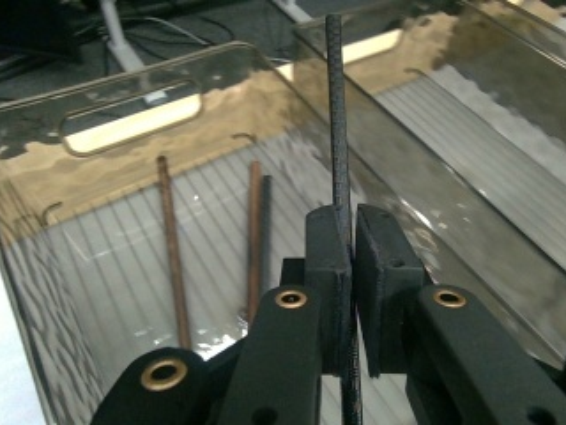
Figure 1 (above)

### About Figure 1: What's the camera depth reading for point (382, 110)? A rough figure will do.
around 209 mm

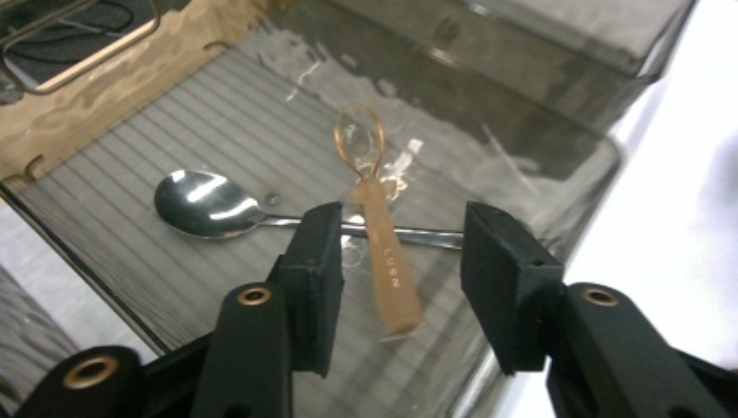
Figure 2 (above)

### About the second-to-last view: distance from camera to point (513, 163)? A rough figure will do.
around 293 mm

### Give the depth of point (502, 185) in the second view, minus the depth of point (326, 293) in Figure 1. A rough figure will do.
143 mm

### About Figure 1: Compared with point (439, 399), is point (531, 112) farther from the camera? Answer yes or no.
yes

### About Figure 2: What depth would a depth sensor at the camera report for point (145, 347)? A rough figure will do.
around 172 mm

